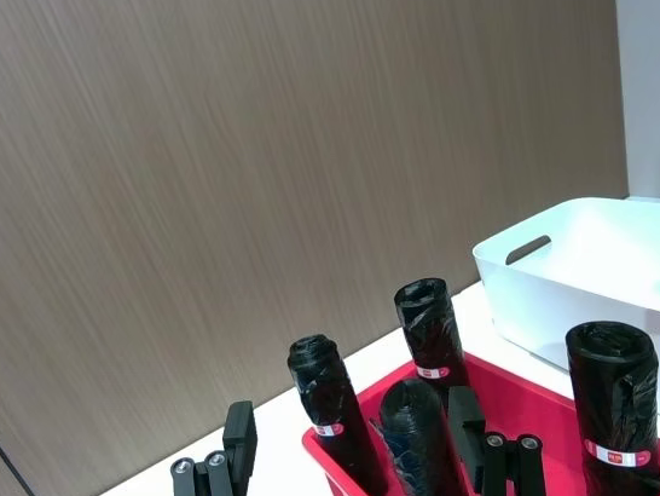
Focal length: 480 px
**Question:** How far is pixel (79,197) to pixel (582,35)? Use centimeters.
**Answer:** about 74.3cm

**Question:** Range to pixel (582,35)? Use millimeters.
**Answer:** about 732mm

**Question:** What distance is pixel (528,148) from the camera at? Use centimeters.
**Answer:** about 72.4cm

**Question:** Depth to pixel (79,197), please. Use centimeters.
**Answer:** about 47.0cm

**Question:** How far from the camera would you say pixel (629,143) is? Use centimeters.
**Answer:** about 81.3cm

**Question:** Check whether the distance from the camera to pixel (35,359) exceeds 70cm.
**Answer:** no

